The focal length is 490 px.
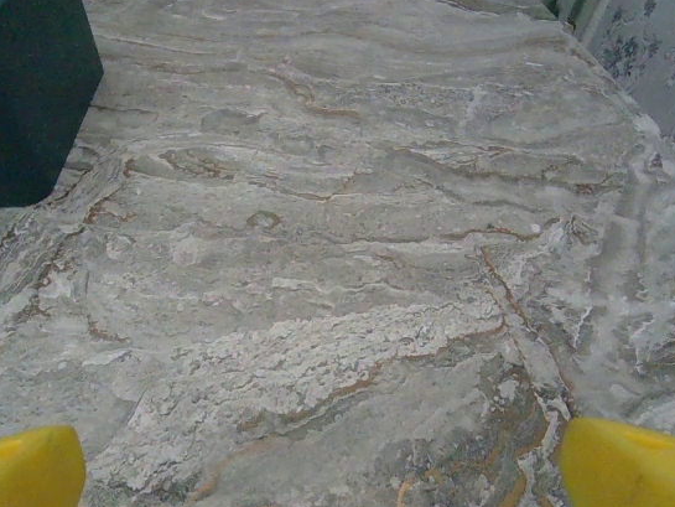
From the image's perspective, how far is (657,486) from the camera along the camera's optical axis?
0.232 ft

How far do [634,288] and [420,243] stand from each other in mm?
91

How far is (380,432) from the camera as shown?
0.158 m

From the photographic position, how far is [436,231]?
220mm

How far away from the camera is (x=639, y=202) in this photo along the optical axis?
244 millimetres

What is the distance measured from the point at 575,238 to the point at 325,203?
0.378 ft

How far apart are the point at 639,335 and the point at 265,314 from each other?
0.146 metres

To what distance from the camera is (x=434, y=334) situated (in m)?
0.184

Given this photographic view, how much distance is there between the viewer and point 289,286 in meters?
0.193

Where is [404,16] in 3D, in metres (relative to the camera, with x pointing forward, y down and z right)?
(0.361, -0.175, 0.049)

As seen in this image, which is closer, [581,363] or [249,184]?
[581,363]

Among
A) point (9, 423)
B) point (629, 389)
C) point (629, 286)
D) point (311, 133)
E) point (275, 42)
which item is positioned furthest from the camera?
point (275, 42)

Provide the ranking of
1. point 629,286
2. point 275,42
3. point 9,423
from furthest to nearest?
point 275,42, point 629,286, point 9,423

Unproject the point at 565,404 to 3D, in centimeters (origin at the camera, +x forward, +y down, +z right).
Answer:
(17.0, 5.3, 7.9)

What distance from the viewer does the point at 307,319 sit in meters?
0.184

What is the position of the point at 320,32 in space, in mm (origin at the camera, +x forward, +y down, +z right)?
(336, -152, -12)

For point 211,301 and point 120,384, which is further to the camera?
point 211,301

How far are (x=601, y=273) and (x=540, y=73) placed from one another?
0.551 feet

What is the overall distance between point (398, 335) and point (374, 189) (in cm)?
8.1

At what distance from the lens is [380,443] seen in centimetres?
15.6

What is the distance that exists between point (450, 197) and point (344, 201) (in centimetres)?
5.1

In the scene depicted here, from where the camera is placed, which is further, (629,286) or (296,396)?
(629,286)

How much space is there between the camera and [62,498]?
85 millimetres
